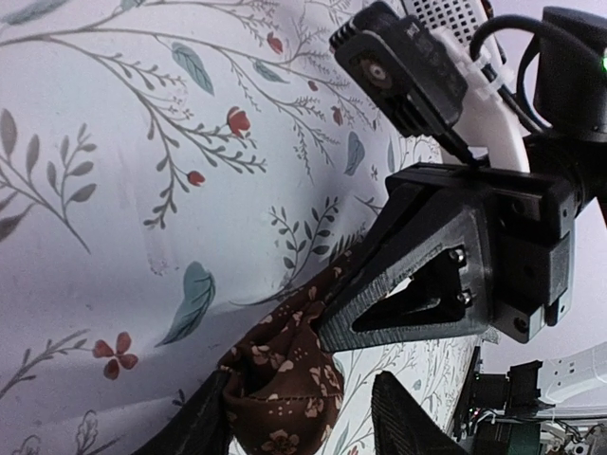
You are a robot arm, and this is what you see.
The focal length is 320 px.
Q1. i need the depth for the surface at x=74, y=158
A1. That's 6.7 centimeters.

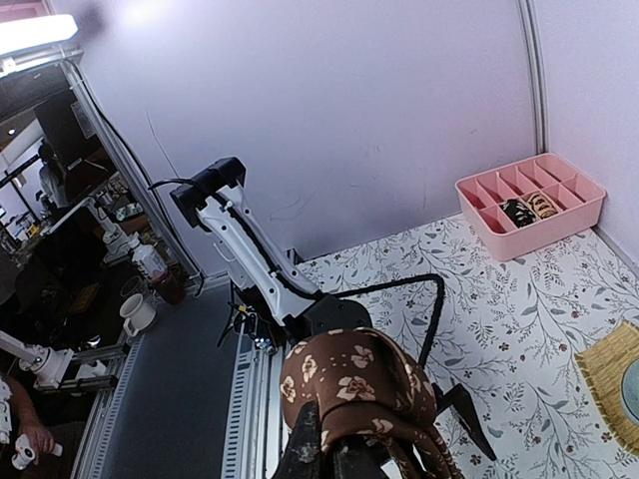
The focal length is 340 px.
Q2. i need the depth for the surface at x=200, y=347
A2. That's 74.9 centimeters.

